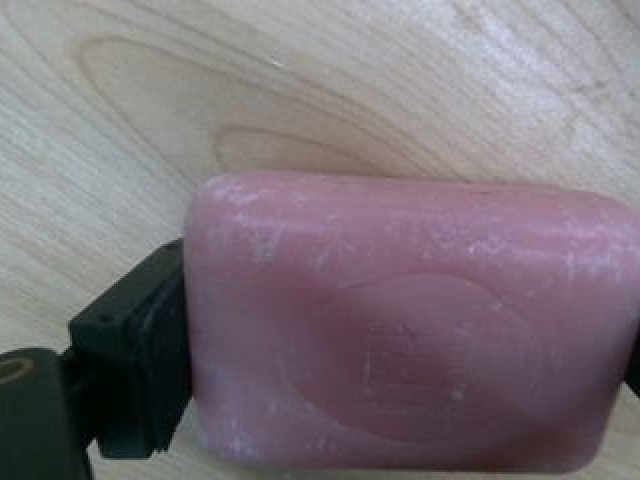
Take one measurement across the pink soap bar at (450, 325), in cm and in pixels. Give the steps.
True span: about 6.9 cm
Opposite edges: (191, 314), (635, 334)
Span in pixels = sqrt((635 - 191)^2 + (334 - 314)^2) = 444 px
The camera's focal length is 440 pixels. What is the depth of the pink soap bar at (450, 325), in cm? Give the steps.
Distance = focal length * true span / span in pixels = 440 * 6.9 / 444 = 6.8 cm
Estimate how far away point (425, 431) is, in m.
0.070
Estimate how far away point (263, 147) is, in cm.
8.9
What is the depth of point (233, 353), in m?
0.068
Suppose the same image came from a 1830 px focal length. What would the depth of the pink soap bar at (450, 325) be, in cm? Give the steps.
Distance = focal length * true span / span in pixels = 1830 * 6.9 / 444 = 28.4 cm
